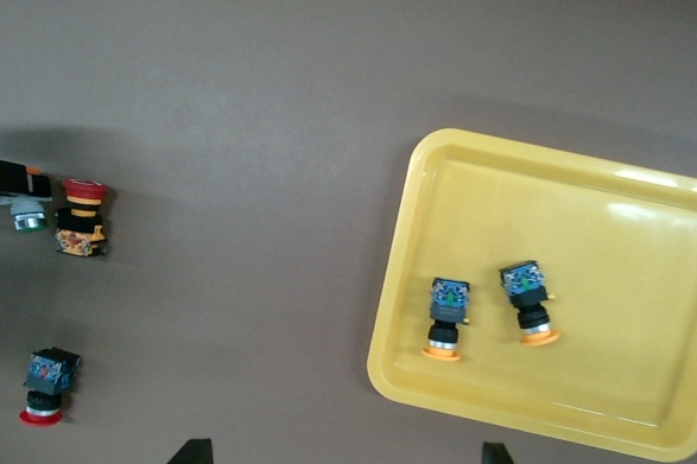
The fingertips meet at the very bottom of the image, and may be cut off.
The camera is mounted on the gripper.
Input: In gripper-forward terms, how far away is the yellow tray at 404,248 from the tips?
Output: 0.278 meters
Input: How much should the hand move in the plane normal to the approach direction to point right at the yellow tray at 404,248?
Output: right: 0.034 meters / up: 0.064 meters
